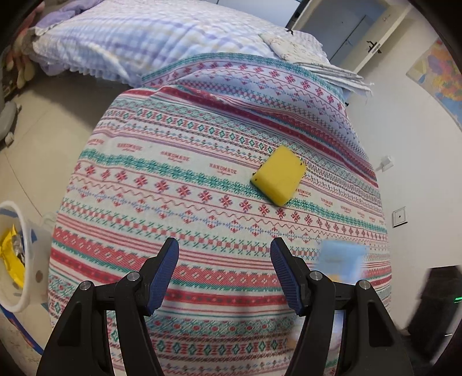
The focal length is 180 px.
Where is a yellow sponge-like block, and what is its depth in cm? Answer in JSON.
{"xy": [278, 178], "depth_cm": 24.3}
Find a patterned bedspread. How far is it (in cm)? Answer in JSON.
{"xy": [167, 163], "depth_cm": 22.8}
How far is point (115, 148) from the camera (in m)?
0.215
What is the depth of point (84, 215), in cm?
16.7
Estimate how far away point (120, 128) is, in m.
0.229
